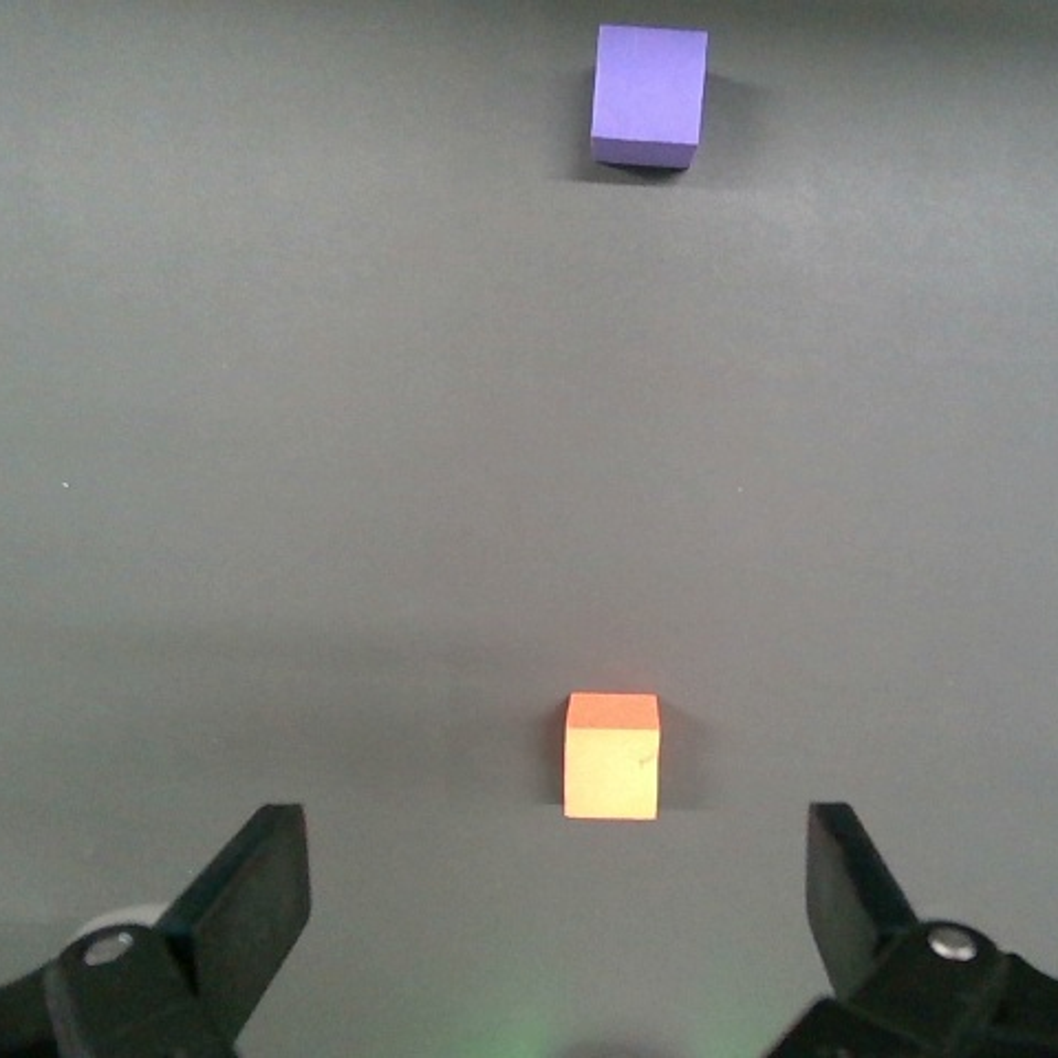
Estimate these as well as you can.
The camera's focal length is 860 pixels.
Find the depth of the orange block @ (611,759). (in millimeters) Close to 545 millimeters.
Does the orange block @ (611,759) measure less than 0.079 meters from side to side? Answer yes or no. Yes
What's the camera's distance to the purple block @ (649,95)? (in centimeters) Somewhere near 48 centimeters.
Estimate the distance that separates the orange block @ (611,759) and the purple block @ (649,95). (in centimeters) Best guess: 40 centimeters.
